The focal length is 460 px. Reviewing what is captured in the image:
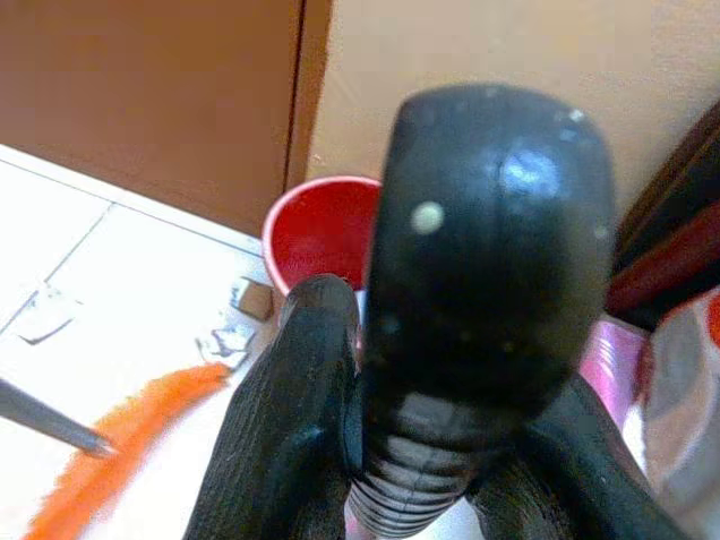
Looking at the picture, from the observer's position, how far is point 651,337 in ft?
1.797

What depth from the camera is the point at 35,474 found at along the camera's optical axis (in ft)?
1.980

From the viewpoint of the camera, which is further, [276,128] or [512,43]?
[276,128]

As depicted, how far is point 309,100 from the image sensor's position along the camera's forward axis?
607 mm

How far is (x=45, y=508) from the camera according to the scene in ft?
1.901

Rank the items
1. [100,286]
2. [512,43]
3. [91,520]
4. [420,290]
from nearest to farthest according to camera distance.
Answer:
[420,290] < [512,43] < [91,520] < [100,286]

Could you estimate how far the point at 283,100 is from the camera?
0.618 metres

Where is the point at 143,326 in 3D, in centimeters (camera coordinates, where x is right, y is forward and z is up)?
(-35.4, 75.0, -9.2)

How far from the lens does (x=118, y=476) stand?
0.614m

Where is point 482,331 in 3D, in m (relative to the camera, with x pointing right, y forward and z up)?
(0.016, 0.061, -0.008)

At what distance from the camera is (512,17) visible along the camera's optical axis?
45.6cm

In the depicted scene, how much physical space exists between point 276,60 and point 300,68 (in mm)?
32

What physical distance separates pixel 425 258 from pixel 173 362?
74.3 centimetres

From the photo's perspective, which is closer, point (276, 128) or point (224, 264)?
point (276, 128)

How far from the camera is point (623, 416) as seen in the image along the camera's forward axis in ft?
1.643

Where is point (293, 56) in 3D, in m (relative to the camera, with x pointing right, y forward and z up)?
(-0.082, 0.563, 0.265)

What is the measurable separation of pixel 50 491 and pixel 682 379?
75.4 centimetres

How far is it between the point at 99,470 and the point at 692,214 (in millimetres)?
788

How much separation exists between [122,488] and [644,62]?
0.801m

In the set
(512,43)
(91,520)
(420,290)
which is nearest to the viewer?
(420,290)

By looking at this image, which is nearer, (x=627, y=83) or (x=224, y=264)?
(x=627, y=83)

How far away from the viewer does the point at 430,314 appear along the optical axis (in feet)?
0.203
